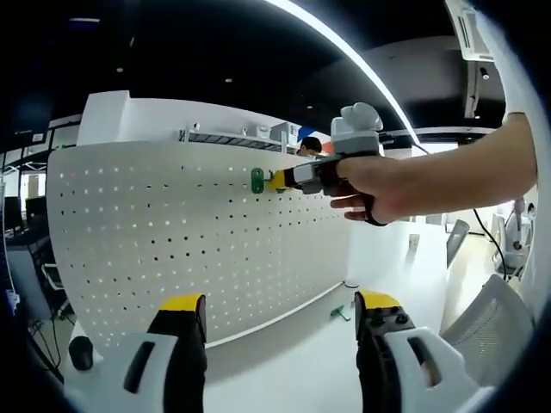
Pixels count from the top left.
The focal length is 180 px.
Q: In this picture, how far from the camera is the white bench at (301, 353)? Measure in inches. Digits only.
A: 10.5
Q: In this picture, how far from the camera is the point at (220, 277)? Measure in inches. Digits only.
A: 11.1
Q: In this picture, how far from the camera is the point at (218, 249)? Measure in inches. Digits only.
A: 11.0
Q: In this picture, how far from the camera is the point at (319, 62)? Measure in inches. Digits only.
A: 76.2
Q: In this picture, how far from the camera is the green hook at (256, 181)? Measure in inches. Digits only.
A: 12.2
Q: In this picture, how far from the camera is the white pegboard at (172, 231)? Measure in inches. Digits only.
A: 9.0
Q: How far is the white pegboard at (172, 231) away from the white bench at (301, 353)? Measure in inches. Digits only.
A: 12.3
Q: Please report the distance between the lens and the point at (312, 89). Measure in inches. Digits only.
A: 102.9
